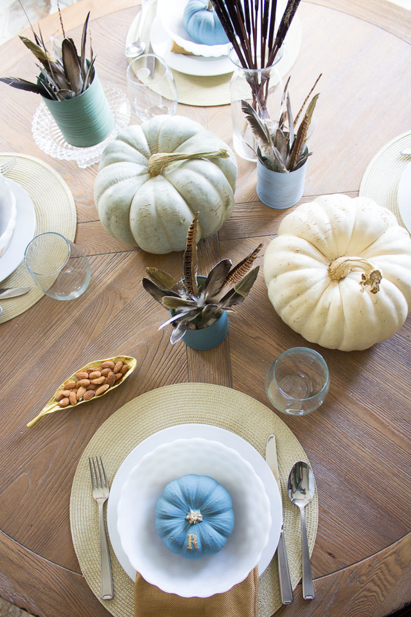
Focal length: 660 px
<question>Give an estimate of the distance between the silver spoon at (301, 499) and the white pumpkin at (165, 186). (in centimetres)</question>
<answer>52.9 cm</answer>
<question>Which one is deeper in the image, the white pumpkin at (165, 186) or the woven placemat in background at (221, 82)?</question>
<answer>The woven placemat in background, by depth.</answer>
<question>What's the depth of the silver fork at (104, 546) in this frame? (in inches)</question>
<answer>That's 37.5 in.</answer>
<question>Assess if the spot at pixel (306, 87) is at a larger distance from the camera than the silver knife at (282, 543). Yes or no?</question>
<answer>yes</answer>
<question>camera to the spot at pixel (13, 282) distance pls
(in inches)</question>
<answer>Looks like 46.3 in.</answer>
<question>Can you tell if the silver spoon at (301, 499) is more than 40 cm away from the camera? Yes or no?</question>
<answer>yes</answer>
